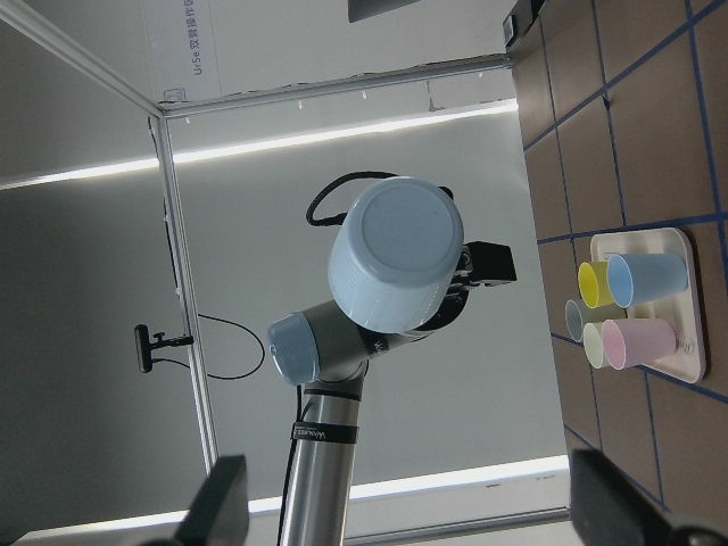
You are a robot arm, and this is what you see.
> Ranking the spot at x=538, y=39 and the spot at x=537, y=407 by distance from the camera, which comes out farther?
the spot at x=537, y=407
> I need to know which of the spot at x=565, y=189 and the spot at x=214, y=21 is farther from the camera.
the spot at x=214, y=21
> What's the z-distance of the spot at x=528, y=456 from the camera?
8.4 ft
